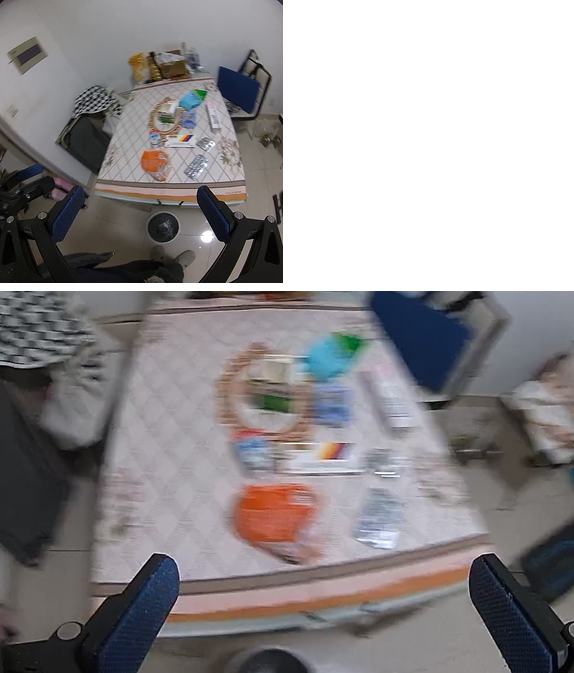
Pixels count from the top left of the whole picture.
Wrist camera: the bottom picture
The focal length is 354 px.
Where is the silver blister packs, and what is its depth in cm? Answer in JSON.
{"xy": [379, 516], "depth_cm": 59.5}
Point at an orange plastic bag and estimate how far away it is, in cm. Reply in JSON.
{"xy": [274, 520], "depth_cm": 50.4}
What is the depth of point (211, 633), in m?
0.434
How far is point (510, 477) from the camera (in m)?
1.744
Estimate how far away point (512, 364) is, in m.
1.825
